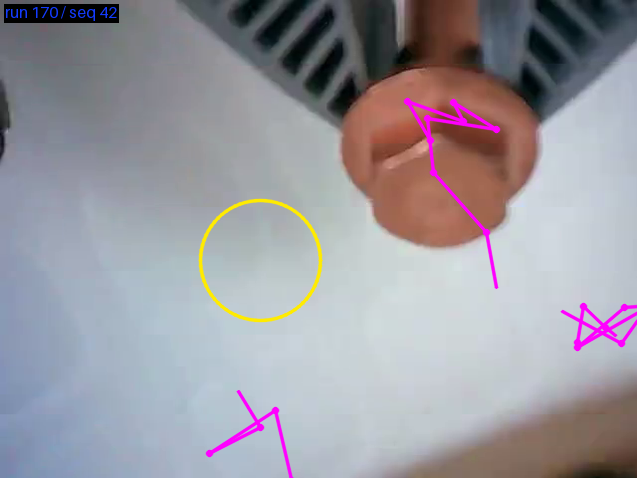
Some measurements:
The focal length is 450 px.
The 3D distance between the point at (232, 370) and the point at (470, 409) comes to 158 millimetres.
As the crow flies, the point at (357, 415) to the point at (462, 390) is 71 millimetres.
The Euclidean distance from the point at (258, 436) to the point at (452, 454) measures 126 millimetres.
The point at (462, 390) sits 299 millimetres from the camera.
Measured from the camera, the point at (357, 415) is 298 millimetres away.
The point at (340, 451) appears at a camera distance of 296 millimetres.
